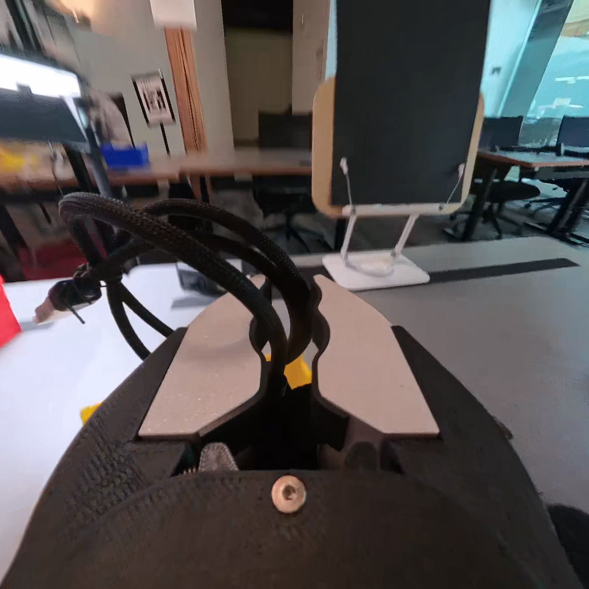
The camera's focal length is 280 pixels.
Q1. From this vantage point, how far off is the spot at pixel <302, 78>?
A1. 16.2 ft

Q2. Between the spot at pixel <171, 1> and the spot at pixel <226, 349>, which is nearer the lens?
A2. the spot at pixel <226, 349>

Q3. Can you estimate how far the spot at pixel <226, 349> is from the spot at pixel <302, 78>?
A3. 20.0 ft

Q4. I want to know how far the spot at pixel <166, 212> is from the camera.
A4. 0.4 ft

